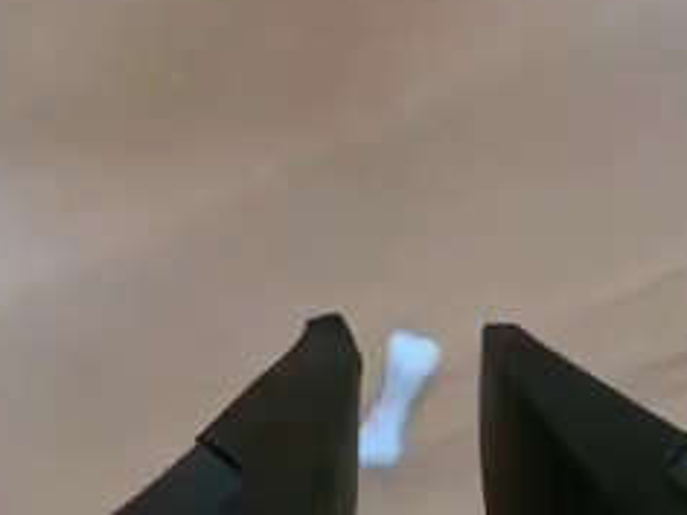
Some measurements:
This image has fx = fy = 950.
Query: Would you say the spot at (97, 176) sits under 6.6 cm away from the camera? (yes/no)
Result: No
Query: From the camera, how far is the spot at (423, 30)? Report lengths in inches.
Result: 5.6 in
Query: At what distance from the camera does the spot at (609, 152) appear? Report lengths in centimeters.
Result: 15.4 cm
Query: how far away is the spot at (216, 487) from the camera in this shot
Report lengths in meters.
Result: 0.067 m
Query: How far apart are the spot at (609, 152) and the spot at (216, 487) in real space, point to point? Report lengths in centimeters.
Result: 10.7 cm
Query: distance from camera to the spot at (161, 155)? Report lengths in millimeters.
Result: 145 mm
